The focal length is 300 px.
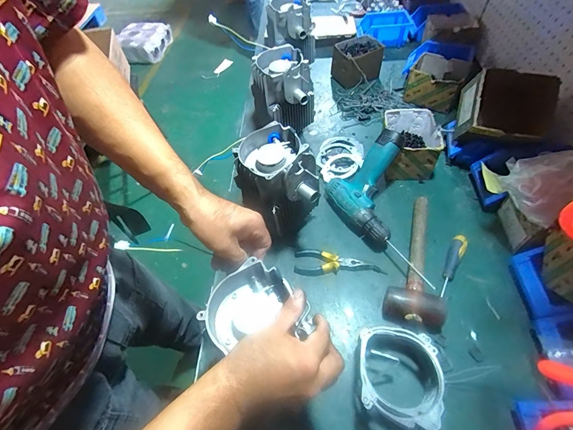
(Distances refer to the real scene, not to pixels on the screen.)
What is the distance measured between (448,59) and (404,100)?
15.1 cm

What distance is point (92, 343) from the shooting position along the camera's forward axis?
385 mm

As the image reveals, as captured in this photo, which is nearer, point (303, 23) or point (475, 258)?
point (475, 258)

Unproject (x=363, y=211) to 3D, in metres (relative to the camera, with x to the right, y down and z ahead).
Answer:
(0.162, -0.008, 0.635)

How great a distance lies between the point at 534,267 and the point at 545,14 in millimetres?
643

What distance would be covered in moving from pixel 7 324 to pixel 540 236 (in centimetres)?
71.6

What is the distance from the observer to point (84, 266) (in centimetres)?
28.7

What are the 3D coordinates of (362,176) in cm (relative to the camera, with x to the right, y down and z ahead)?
(16.5, -8.4, 65.8)

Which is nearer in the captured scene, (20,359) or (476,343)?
(20,359)

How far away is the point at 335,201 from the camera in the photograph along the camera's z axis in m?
0.685

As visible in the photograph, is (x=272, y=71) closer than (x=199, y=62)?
Yes

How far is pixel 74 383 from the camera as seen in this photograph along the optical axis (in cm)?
37.1

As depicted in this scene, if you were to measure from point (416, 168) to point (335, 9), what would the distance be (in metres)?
1.002

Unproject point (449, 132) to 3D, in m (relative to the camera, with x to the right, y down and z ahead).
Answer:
(0.415, -0.210, 0.776)

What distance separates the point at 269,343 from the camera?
30.7 centimetres

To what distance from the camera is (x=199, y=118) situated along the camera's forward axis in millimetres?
2303

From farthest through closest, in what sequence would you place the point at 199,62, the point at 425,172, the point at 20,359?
1. the point at 199,62
2. the point at 425,172
3. the point at 20,359

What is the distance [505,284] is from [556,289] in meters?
0.081

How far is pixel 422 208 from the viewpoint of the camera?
661 millimetres

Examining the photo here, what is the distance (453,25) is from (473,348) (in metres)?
1.017

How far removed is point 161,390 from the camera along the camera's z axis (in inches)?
31.62

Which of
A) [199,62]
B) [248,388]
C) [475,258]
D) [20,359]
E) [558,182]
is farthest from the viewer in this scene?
[199,62]

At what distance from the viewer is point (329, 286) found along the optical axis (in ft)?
1.985
